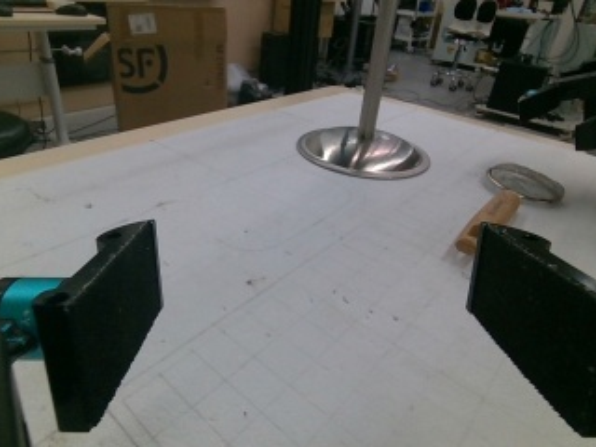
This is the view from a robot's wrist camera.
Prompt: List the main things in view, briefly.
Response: Gripper jaws, white tabletop, metal pole with round base, mesh strainer, wooden-coloured handle, cardboard box, chairs.

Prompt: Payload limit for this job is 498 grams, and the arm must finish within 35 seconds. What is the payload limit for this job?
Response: The payload limit is 498 grams.

Prompt: distance camera point (x=27, y=369)
(Unit: inches)
Response: 7.0

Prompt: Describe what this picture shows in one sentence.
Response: Two black gripper jaws reach over a white, marked work surface with a metal pole on a round shiny base and a few small items, in a cluttered workshop-like room.

Prompt: Please tell me whether point (x=408, y=352) or point (x=460, y=302) is farther from the camera.
Response: point (x=460, y=302)

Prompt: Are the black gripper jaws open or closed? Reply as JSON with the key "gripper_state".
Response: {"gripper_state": "open"}

Prompt: Tell me the distance from the camera to the strainer at pixel (x=524, y=183). (Unit: inches)
Response: 16.6

Prompt: the depth at point (x=256, y=421) (inches)?
Response: 6.7

